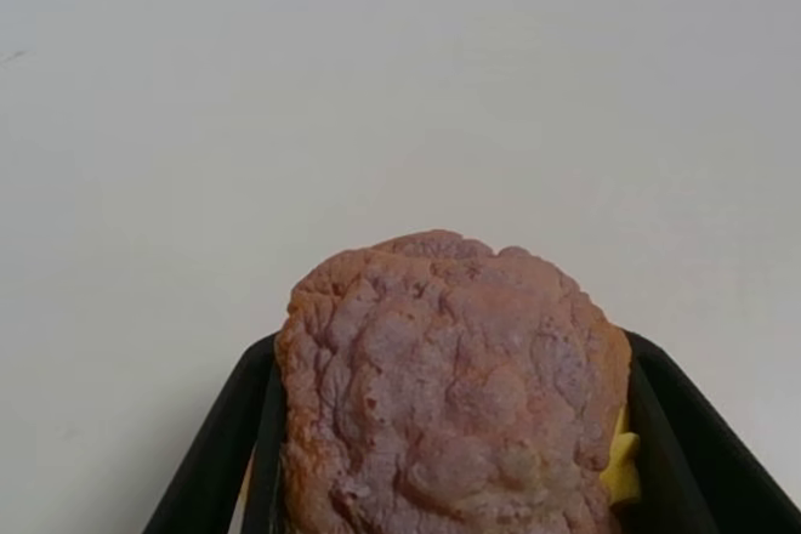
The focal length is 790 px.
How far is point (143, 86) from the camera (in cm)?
22.7
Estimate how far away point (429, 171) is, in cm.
21.5
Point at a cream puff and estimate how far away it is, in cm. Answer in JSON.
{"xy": [453, 482], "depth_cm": 8.9}
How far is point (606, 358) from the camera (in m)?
0.101
